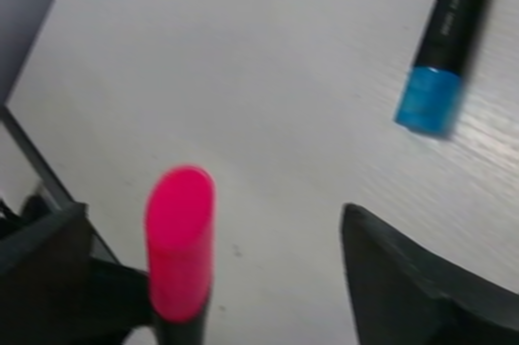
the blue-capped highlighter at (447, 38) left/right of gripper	Right
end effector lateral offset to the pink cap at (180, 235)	Left: 7 mm
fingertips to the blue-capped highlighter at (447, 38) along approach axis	145 mm
